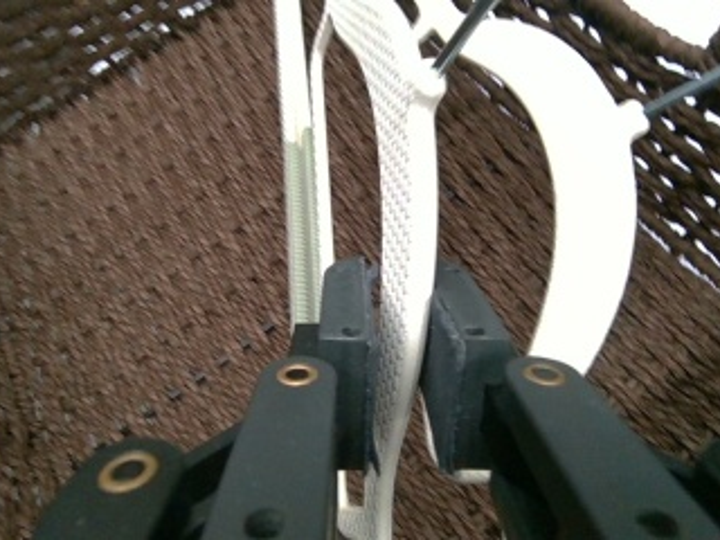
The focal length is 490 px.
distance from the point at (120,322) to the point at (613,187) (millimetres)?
202 millimetres
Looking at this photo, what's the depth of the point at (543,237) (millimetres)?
206 millimetres
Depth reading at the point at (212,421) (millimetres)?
194 millimetres
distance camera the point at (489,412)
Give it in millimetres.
77 millimetres
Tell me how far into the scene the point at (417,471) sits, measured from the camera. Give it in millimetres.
180 millimetres
